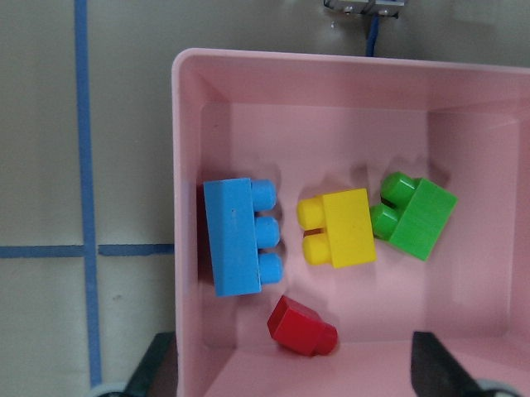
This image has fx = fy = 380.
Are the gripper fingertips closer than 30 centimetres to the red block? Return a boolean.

true

